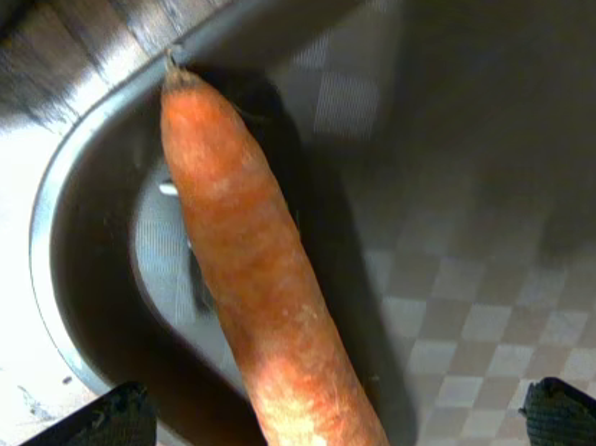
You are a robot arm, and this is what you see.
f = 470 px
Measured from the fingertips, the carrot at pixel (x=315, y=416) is 4 millimeters away.
